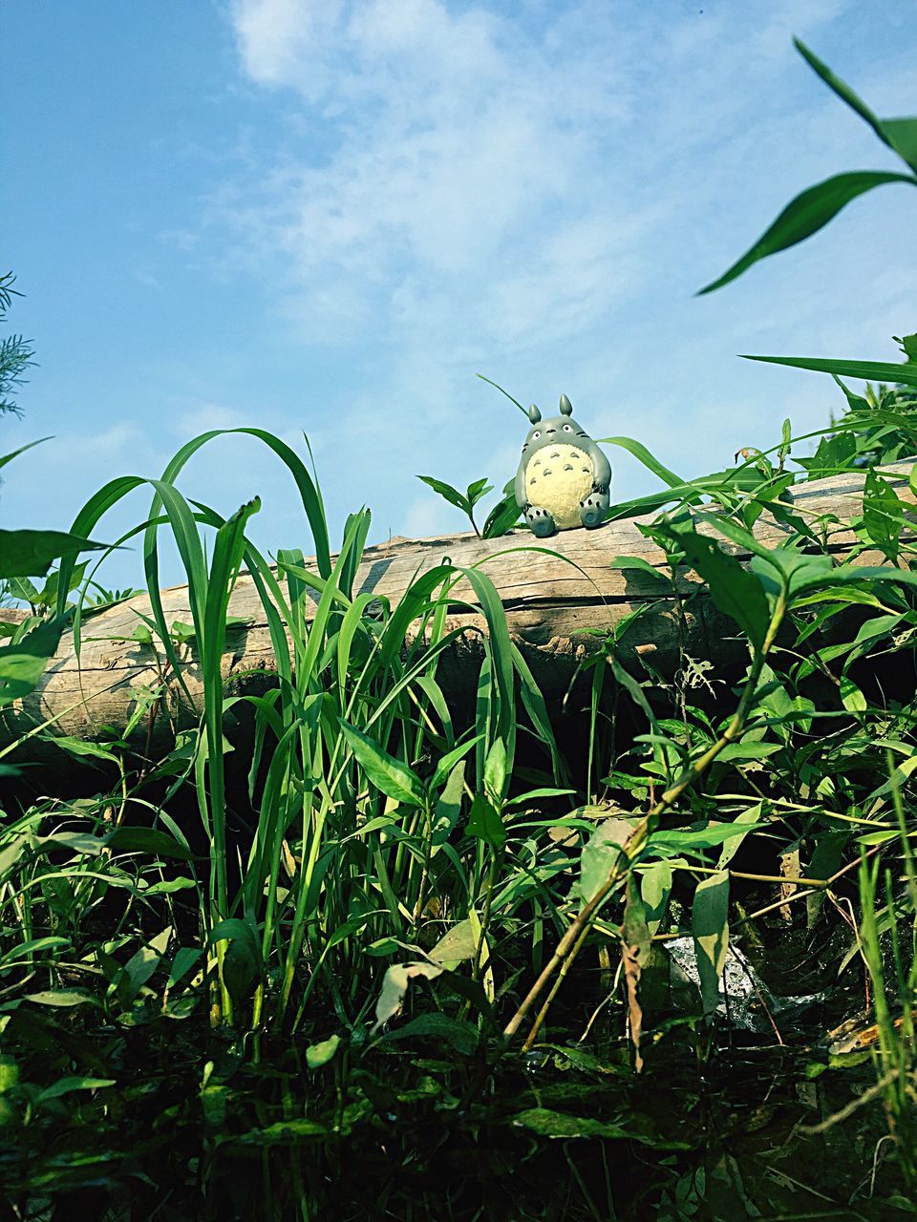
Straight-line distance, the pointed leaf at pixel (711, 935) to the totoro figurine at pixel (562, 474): 403 millimeters.
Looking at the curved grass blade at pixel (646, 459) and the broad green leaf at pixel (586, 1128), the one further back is the curved grass blade.
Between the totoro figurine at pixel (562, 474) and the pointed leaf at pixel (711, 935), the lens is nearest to the pointed leaf.
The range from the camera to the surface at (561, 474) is 945 millimeters.
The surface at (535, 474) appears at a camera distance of 957 millimeters.
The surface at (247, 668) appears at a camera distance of 869 millimeters.
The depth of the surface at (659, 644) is 855 millimeters.
